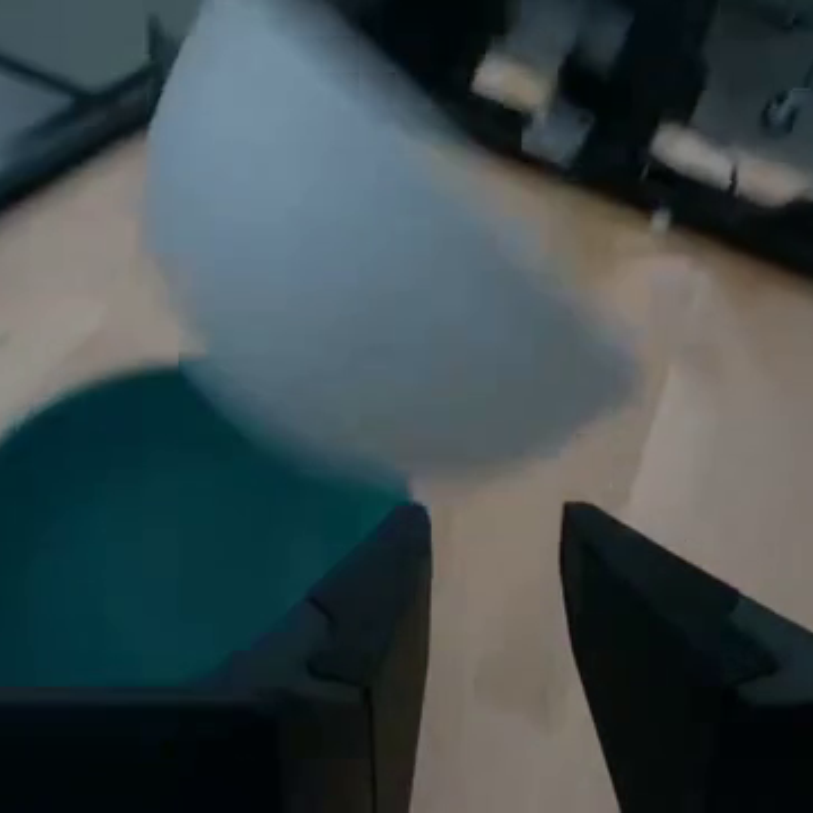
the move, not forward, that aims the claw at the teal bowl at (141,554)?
Move the gripper 118 mm left and 83 mm down.
